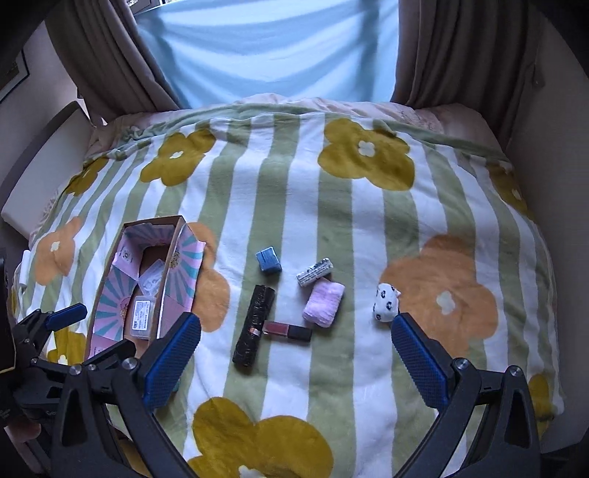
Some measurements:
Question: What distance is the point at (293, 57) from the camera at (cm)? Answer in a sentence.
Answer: I'd estimate 69.6 centimetres.

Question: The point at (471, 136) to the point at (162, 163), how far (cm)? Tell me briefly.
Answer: Looks like 102.7 centimetres.

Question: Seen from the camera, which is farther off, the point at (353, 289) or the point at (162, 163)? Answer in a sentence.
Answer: That would be the point at (162, 163).

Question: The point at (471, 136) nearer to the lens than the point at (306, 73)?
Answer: Yes

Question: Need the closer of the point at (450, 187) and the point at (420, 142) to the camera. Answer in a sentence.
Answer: That's the point at (450, 187).

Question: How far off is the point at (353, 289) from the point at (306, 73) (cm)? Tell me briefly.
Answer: ~92.8 centimetres

